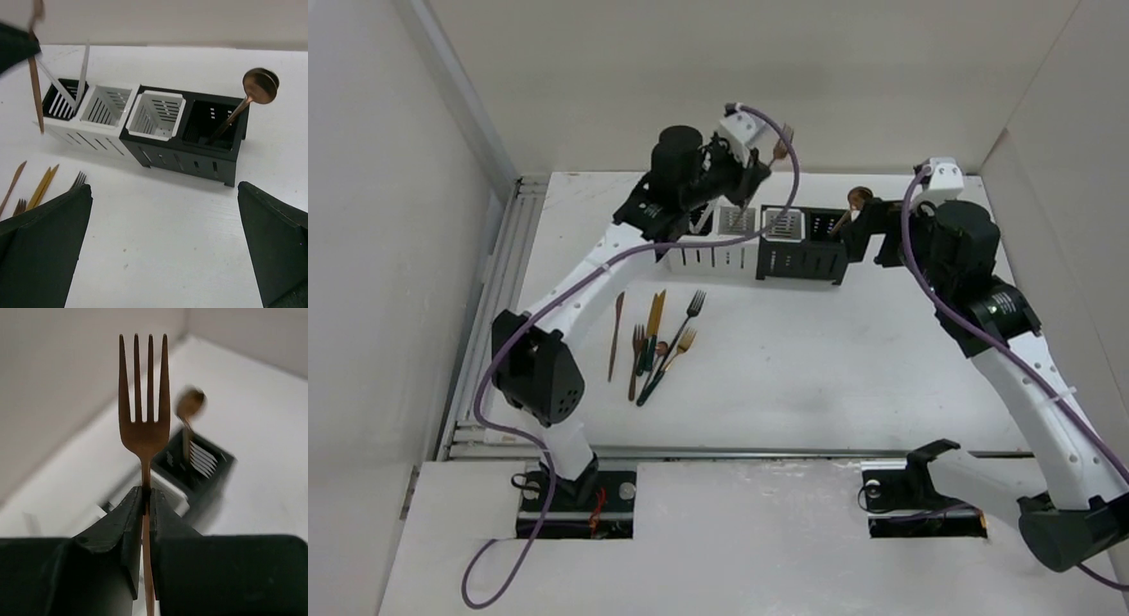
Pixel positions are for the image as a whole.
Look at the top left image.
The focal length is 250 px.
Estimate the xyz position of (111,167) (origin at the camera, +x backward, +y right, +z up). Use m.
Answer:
(-0.545, -0.088, -0.029)

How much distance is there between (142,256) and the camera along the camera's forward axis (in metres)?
0.455

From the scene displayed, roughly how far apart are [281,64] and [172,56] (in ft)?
0.845

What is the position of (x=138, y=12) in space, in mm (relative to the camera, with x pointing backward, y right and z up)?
(-582, -36, 322)

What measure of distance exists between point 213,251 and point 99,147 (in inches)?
11.32

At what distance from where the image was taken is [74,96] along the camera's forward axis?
53.5 cm

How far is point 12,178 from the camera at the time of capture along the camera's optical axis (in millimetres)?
604

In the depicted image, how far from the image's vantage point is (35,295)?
92 mm

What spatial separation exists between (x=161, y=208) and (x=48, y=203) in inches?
14.95

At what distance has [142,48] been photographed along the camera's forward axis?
2.188ft

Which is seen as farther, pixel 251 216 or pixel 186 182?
pixel 186 182

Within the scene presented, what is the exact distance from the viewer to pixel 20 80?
2.427 ft

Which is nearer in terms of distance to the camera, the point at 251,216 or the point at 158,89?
the point at 251,216

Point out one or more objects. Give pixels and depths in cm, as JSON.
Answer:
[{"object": "copper spoon", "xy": [261, 85], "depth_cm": 32.5}]

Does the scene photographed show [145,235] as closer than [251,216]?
No

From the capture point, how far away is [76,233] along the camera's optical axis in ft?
0.416

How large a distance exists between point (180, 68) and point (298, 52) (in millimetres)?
268

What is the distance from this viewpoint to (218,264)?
0.415 metres
